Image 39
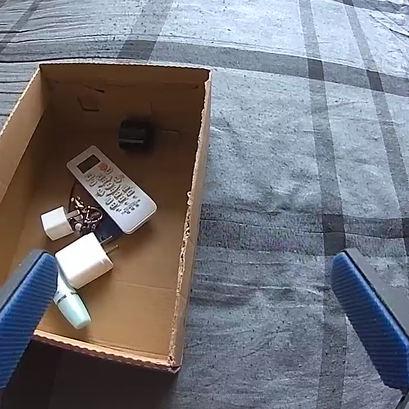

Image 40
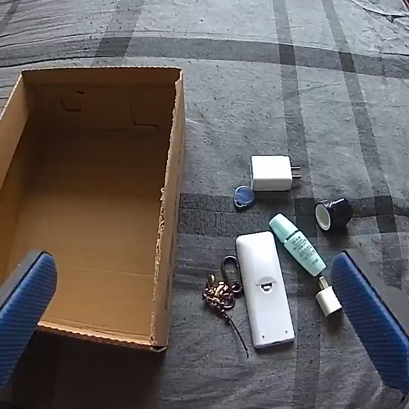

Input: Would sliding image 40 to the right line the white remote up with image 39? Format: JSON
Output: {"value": "no"}
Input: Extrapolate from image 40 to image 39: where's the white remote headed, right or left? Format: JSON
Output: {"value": "left"}
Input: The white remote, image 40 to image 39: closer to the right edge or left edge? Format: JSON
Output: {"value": "left edge"}
